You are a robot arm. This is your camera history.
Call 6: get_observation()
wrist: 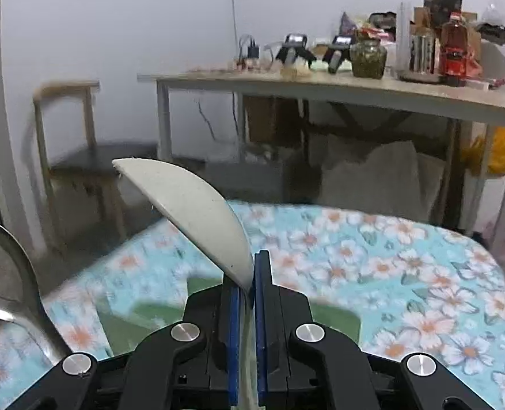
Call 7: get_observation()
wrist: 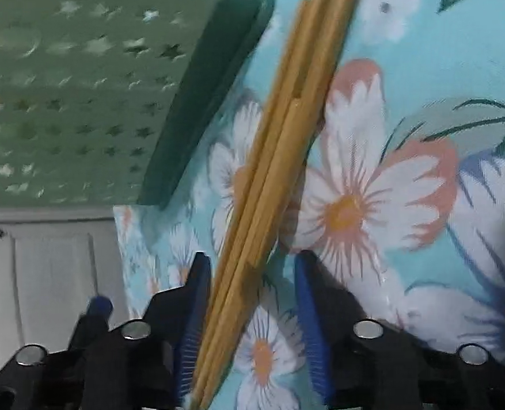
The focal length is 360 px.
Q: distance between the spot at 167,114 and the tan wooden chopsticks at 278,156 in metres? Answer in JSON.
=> {"result_m": 0.08}
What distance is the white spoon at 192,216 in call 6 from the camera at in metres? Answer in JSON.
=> {"result_m": 0.10}
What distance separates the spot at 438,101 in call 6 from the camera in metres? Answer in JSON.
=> {"result_m": 0.72}
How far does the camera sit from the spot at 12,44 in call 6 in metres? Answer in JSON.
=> {"result_m": 1.05}
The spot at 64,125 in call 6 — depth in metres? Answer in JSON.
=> {"result_m": 1.37}
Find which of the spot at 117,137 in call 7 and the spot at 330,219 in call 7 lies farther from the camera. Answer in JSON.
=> {"result": "spot at 117,137 in call 7"}
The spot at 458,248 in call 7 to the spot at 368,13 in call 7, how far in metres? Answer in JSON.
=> {"result_m": 0.06}
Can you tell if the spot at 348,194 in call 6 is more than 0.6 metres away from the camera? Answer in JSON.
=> {"result": true}
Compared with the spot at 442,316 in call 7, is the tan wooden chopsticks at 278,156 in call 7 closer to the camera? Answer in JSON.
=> {"result": false}
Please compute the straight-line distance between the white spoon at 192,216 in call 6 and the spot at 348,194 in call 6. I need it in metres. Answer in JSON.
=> {"result_m": 1.27}
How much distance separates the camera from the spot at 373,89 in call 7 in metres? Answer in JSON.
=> {"result_m": 0.08}
